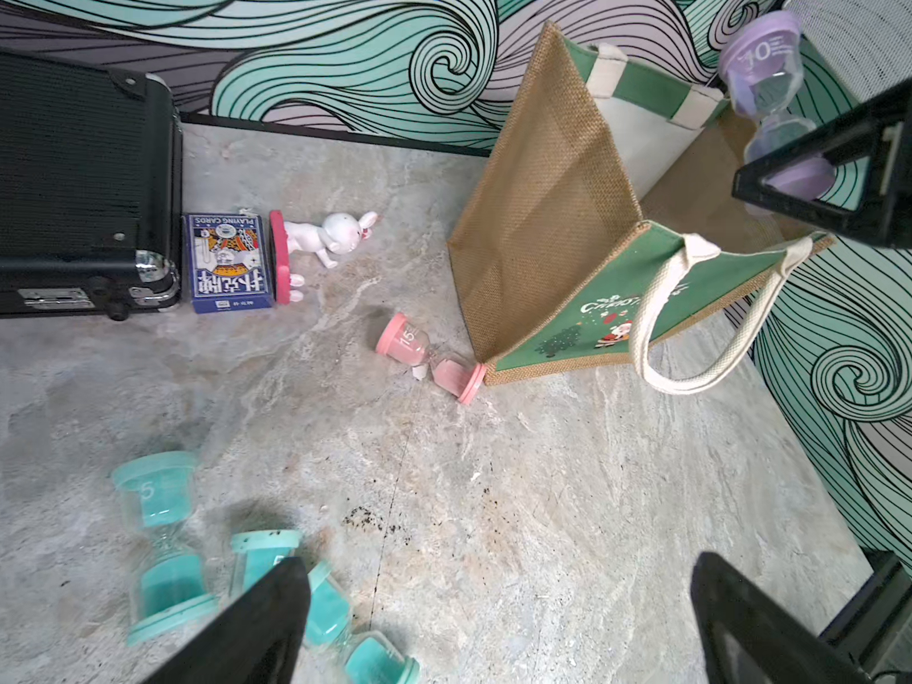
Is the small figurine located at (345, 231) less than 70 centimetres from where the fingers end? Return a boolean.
True

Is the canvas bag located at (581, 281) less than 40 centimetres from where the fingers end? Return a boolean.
True

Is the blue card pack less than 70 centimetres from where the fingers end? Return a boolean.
True

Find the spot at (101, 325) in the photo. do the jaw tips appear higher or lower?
Lower

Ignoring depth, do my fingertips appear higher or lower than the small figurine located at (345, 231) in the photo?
Lower

